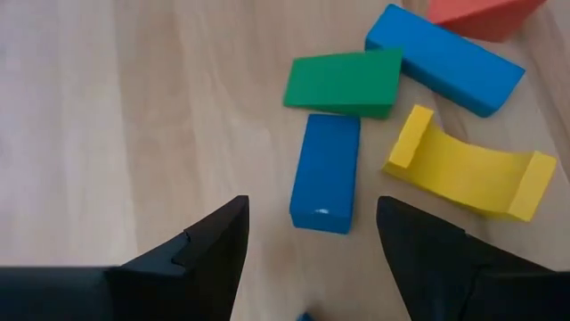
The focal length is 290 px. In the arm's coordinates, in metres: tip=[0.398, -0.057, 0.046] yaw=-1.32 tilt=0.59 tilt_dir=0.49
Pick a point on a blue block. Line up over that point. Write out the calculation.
Blue block: at (461, 70)
Where the gripper would land: (317, 217)
Gap right in the image ~ 0.073 m
Gap up in the image ~ 0.071 m
Image right, in the arm's axes = (cos(yaw), sin(yaw)) = (cos(-1.32), sin(-1.32)) = (0.248, -0.969)
Image up, in the arm's axes = (-sin(yaw), cos(yaw)) = (0.969, 0.248)
Move = gap right * image right + gap up * image up = 0.073 * (0.248, -0.969) + 0.071 * (0.969, 0.248) = (0.087, -0.053) m
New position = tip + move = (0.398, -0.057) + (0.087, -0.053) = (0.485, -0.110) m
Distance to move = sqrt(0.087**2 + (-0.053)**2) = 0.102 m
Lined up before the move (within 0.02 m)? 0.102 >= 0.02, so no
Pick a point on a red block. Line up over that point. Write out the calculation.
Red block: at (487, 20)
Where the gripper would land: (317, 217)
Gap right in the image ~ 0.086 m
Gap up in the image ~ 0.096 m
Image right, in the arm's axes = (cos(yaw), sin(yaw)) = (cos(-1.32), sin(-1.32)) = (0.248, -0.969)
Image up, in the arm's axes = (-sin(yaw), cos(yaw)) = (0.969, 0.248)
Move = gap right * image right + gap up * image up = 0.086 * (0.248, -0.969) + 0.096 * (0.969, 0.248) = (0.114, -0.060) m
New position = tip + move = (0.398, -0.057) + (0.114, -0.060) = (0.512, -0.117) m
Distance to move = sqrt(0.114**2 + (-0.060)**2) = 0.129 m
Lined up before the move (within 0.02 m)? 0.129 >= 0.02, so no
